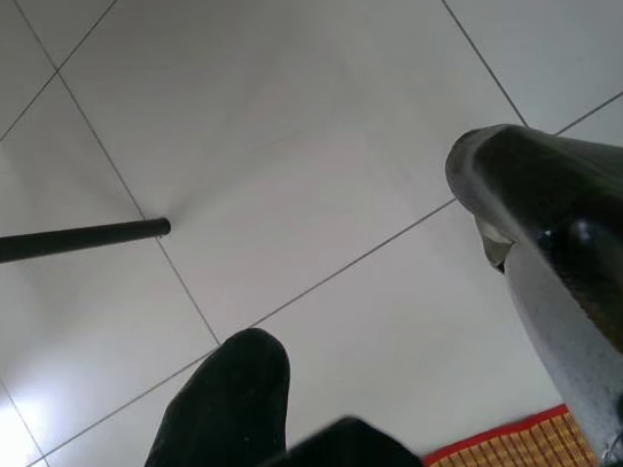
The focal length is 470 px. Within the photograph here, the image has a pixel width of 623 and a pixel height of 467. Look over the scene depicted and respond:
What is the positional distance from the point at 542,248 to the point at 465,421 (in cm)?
59.2

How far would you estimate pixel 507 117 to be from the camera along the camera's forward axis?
0.54 meters

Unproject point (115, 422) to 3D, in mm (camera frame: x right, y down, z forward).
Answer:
(-325, 314, 769)

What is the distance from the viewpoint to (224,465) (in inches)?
2.79

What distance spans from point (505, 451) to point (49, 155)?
0.80 metres

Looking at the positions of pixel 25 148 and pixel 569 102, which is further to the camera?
pixel 25 148

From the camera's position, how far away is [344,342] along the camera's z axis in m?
0.61

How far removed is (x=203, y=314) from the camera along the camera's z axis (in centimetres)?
68.7

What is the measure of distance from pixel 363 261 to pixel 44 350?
22.73 inches

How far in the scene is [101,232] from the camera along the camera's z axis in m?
0.61

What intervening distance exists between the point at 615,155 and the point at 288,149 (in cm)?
58.1

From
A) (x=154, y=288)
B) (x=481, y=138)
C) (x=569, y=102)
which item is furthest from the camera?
(x=154, y=288)

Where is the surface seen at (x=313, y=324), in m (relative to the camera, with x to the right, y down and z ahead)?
(0.003, 0.121, 0.622)

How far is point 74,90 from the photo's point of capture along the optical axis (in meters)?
0.76

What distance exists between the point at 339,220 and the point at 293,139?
12.5 cm

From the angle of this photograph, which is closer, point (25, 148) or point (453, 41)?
point (453, 41)

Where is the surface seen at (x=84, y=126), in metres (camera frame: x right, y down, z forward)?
(-0.364, -0.171, 0.761)

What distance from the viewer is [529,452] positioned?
54.6 cm

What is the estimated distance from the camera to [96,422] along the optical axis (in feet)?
2.53

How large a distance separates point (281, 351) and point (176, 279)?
64.9 centimetres

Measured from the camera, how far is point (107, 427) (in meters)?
0.77

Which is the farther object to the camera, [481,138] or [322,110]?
[322,110]

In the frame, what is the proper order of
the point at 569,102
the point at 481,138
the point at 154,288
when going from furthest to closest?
the point at 154,288
the point at 569,102
the point at 481,138
